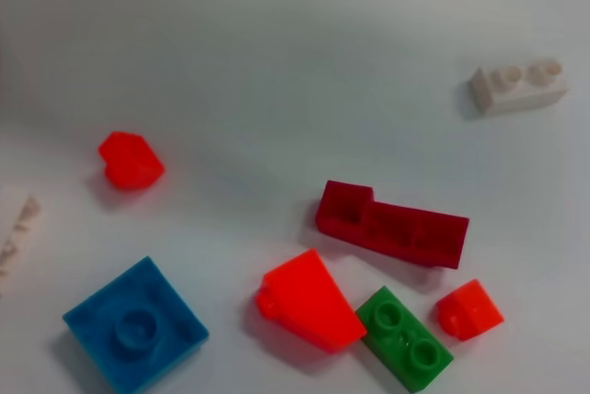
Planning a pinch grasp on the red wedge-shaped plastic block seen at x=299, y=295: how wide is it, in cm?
Around 2.0 centimetres
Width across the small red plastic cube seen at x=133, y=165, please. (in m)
Around 0.018 metres
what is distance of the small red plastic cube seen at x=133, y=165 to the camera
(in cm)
Around 20.4 centimetres
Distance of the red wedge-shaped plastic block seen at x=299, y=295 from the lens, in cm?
Around 19.6 centimetres
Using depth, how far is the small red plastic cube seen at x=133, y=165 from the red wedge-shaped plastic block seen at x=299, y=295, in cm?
Around 6.8 centimetres
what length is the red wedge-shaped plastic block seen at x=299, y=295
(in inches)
Around 1.2 inches
